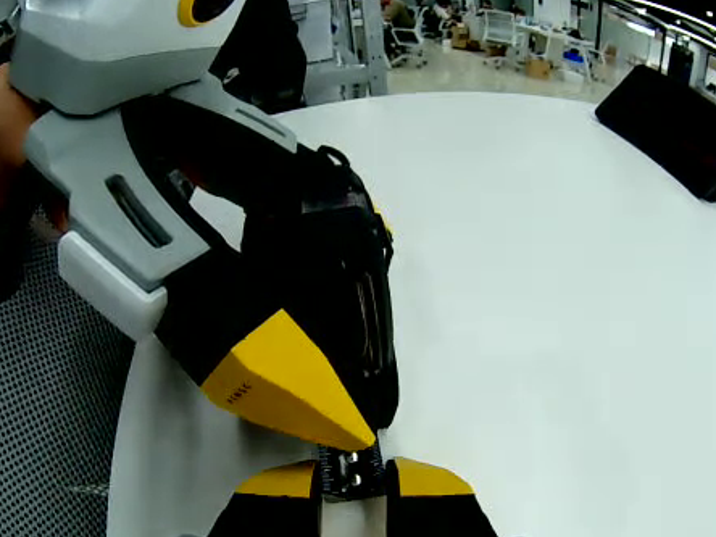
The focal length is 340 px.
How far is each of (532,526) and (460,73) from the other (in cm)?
326.0

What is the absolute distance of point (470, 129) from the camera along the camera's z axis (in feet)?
1.12

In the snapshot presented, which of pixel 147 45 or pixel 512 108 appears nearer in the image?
pixel 147 45

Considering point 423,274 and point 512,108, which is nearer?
point 423,274

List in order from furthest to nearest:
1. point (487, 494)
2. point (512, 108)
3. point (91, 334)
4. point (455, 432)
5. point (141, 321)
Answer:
point (512, 108)
point (91, 334)
point (455, 432)
point (487, 494)
point (141, 321)

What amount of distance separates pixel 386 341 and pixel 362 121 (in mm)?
332

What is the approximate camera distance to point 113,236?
0.07 meters

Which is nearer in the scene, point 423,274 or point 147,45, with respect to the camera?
point 147,45

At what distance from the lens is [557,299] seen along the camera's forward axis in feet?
0.56

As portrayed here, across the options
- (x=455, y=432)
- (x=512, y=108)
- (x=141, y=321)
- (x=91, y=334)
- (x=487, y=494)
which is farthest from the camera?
(x=512, y=108)

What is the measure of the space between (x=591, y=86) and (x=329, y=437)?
4072 millimetres

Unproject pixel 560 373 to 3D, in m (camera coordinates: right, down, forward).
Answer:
(0.099, 0.049, 0.140)

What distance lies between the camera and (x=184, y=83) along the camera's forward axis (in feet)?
0.37

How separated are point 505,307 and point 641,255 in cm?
13.7

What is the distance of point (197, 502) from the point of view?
0.358ft

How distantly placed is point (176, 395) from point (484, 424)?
149 mm

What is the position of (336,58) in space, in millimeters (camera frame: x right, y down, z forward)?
(-61, -611, 858)

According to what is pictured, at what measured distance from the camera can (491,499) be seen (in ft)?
0.34

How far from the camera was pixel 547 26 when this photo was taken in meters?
2.38

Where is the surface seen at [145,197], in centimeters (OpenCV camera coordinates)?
(-5.7, -2.0, 7.8)

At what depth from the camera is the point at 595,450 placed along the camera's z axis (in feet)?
0.36

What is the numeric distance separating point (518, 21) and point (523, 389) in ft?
12.11

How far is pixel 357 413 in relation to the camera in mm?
90
